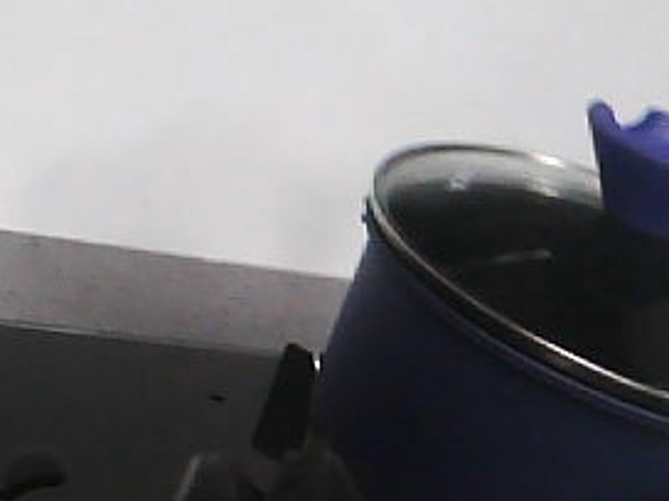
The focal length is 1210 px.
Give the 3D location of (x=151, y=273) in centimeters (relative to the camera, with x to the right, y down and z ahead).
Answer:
(-9.3, 1.2, 61.1)

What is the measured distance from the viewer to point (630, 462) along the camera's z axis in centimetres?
31.6

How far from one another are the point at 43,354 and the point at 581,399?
276 millimetres

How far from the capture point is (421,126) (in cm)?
64.1

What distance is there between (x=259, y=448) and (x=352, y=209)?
0.616 feet

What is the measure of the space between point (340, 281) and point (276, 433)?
0.583ft

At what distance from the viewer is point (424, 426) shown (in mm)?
347

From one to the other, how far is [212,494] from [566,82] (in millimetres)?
580

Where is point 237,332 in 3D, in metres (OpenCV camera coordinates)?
(-0.047, 0.040, 0.586)

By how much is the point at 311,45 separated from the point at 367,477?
0.287 m

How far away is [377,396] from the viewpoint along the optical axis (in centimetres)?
36.4

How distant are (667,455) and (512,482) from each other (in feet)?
0.137

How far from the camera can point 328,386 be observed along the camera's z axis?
39.8 cm

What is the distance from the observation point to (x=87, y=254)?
0.610m

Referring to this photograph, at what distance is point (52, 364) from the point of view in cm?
51.3

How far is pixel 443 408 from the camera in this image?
0.340m

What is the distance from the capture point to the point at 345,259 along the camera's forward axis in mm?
673

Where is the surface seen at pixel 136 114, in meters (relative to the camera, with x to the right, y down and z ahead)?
(-0.098, -0.067, 0.592)
